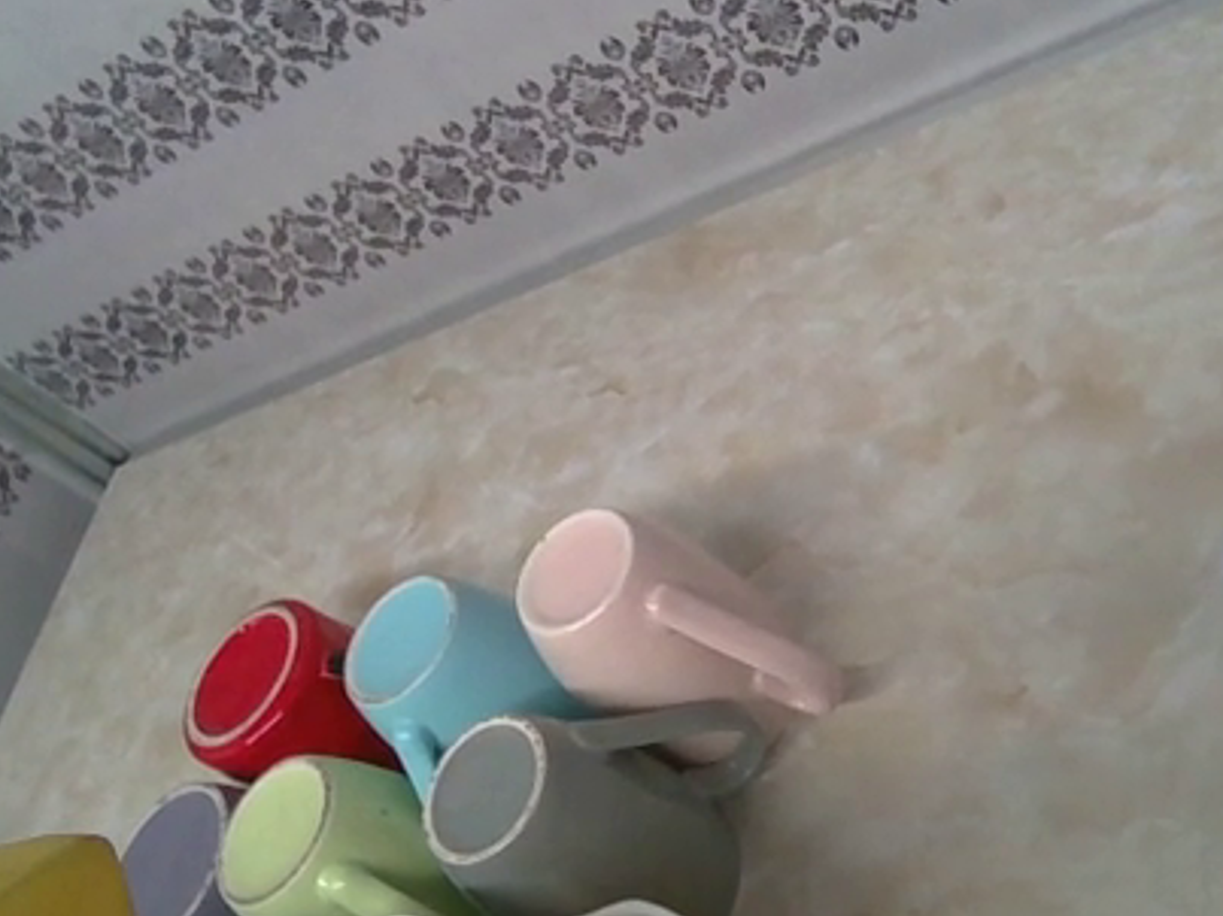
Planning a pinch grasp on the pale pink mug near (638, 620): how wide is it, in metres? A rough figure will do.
Roughly 0.06 metres.
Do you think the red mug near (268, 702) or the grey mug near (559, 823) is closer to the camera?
The grey mug.
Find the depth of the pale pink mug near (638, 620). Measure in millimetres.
Roughly 418 millimetres.
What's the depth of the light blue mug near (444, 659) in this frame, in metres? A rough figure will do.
Roughly 0.45 metres.
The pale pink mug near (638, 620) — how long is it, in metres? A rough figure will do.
Roughly 0.12 metres.
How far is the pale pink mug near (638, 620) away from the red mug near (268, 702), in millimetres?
Roughly 199 millimetres.
